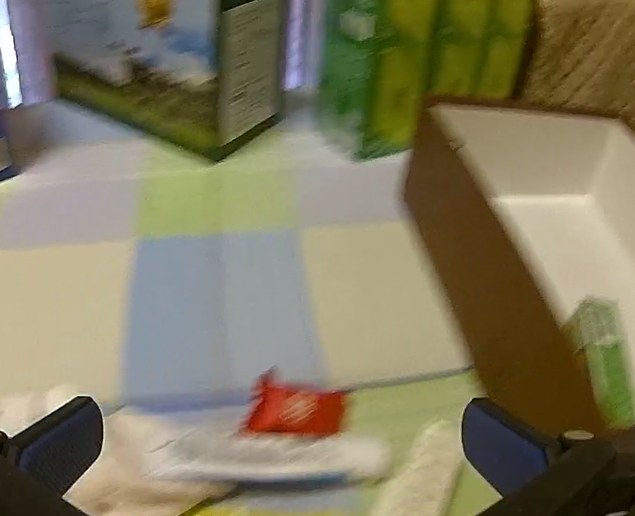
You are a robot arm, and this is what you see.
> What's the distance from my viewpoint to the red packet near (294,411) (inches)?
About 13.5 inches from the camera.
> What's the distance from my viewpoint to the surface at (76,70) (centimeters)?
It's roughly 59.4 centimeters from the lens.
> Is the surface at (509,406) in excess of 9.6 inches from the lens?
Yes.
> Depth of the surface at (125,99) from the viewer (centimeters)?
It's roughly 57.7 centimeters from the lens.
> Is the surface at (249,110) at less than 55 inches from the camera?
Yes.
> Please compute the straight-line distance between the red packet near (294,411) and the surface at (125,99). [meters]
Straight line: 0.414 meters.
